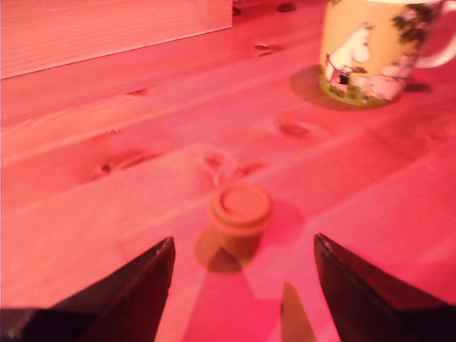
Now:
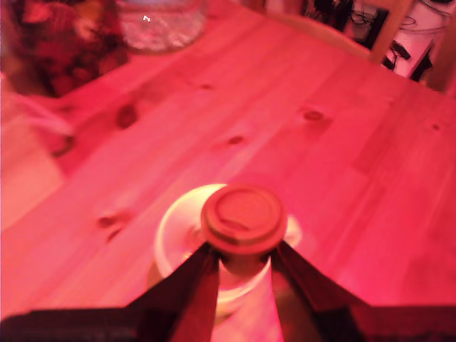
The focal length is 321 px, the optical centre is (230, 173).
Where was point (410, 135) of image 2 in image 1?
out of view
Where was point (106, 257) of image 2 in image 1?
[258, 62]
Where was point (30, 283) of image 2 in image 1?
[194, 62]
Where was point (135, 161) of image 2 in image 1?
[290, 26]
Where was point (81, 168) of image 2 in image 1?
[245, 24]
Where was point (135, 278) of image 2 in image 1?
[280, 75]
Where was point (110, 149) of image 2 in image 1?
[270, 19]
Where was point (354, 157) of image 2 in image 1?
out of view
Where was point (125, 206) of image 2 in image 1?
[278, 43]
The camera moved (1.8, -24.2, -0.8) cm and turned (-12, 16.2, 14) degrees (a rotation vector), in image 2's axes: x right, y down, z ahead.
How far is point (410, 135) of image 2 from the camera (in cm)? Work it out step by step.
In image 1: out of view, so can't triangulate
Depth by eye ≈ 39.8 cm
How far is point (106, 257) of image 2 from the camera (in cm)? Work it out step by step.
In image 1: (258, 62)
Lens distortion: small
Without the rotation = (258, 62) rotated by (12, -16.2, -14) degrees = (124, -17)
Shift in y = -17 - 257 = -274 px
Pixels from centre = -17 - 173 = -190 px
Depth = (focal length * move down - pixels from centre * move ahead) / shift = (321 * (-24.2) - (-190) * (-0.8)) / (-274) = (-7768.2 - 152) / (-274) = -7920.2 / (-274) = 28.9 cm
